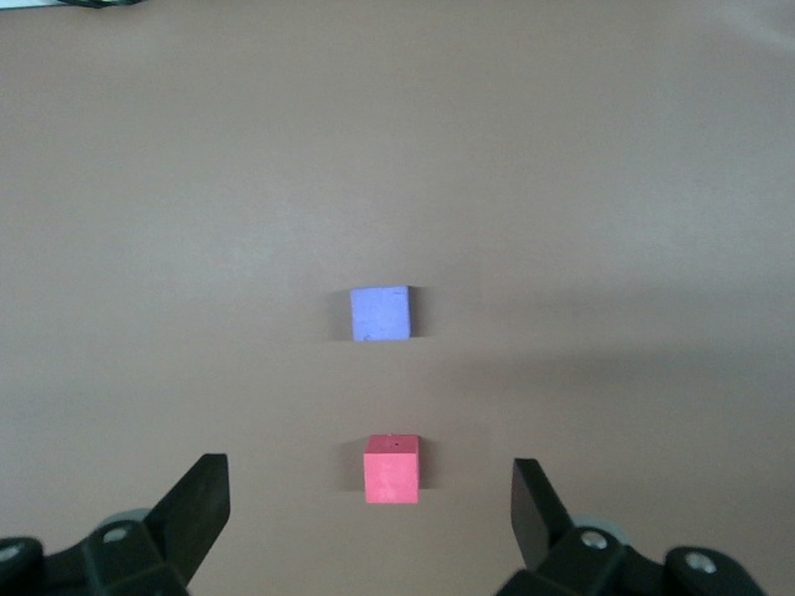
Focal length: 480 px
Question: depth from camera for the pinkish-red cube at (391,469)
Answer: 54.2 centimetres

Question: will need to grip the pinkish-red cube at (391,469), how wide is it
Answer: 6.2 centimetres

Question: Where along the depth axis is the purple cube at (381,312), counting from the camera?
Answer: 52.7 centimetres

